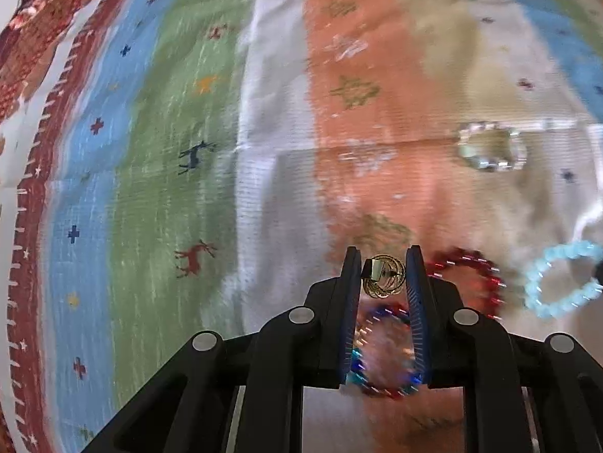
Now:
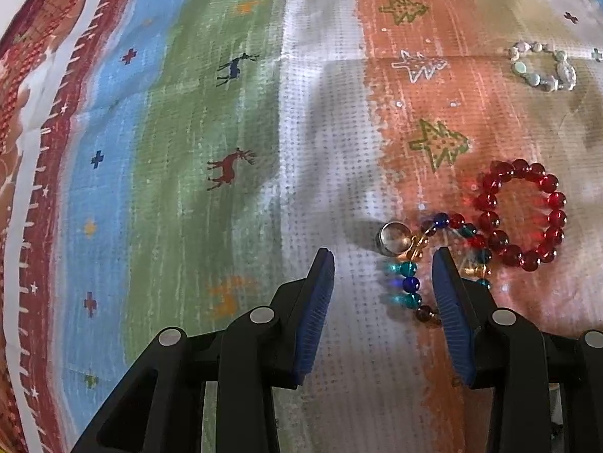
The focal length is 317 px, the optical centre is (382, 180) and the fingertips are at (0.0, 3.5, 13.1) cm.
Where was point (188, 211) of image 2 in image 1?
[161, 296]
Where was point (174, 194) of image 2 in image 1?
[147, 279]
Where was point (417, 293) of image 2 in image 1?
[362, 373]
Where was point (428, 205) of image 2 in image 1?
[371, 297]
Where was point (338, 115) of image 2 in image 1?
[289, 210]
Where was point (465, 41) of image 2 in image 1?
[413, 124]
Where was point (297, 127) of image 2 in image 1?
[253, 222]
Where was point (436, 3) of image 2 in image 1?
[387, 82]
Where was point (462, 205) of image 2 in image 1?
[402, 296]
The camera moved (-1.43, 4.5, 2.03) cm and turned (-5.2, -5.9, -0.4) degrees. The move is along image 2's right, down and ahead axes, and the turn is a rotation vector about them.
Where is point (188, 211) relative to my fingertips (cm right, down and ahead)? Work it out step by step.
Match in image 1: (161, 296)
Lens distortion: too large to triangulate
Estimated depth ≈ 17.6 cm
Right of the camera ≈ -12.5 cm
Down from the camera ≈ 2.0 cm
From the fingertips = (right, down, depth) - fingertips = (-12.5, 2.0, 17.6) - (0.0, 3.5, 13.1) = (-12.5, -1.5, 4.5) cm
Between the fingers? no
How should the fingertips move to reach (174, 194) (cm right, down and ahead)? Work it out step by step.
Match in image 1: (147, 279)
Lens distortion: too large to triangulate
Estimated depth ≈ 17.9 cm
Right of the camera ≈ -14.0 cm
Down from the camera ≈ 0.9 cm
From the fingertips = (right, down, depth) - fingertips = (-14.0, 0.9, 17.9) - (0.0, 3.5, 13.1) = (-14.0, -2.6, 4.8) cm
Between the fingers? no
